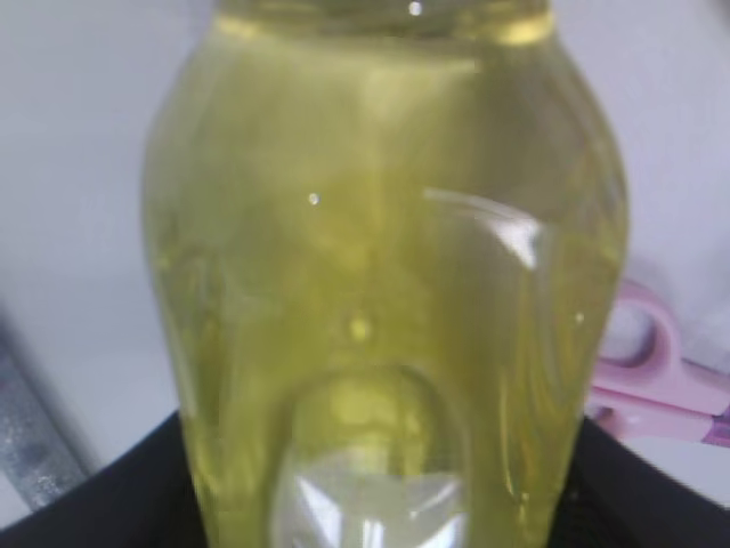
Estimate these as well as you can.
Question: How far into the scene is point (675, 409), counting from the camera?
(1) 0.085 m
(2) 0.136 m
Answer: 2

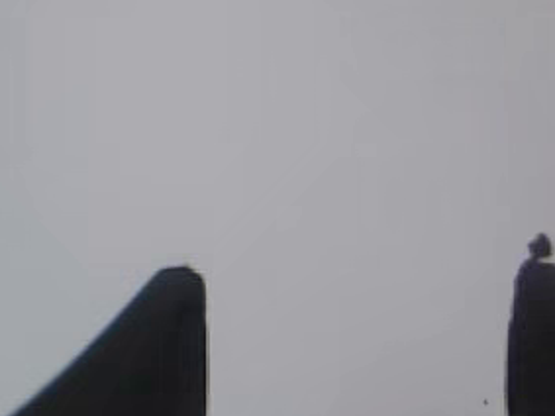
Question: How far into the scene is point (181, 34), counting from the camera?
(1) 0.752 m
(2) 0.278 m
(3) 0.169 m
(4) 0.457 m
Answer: 4

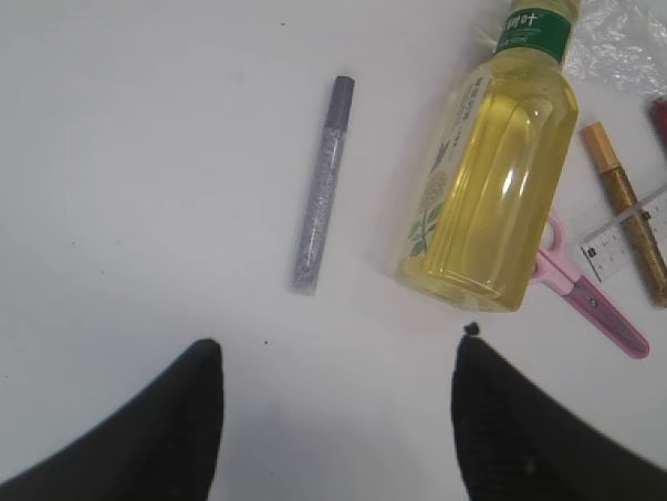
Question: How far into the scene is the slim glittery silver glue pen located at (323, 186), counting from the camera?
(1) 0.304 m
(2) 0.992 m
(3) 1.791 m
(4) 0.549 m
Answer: 1

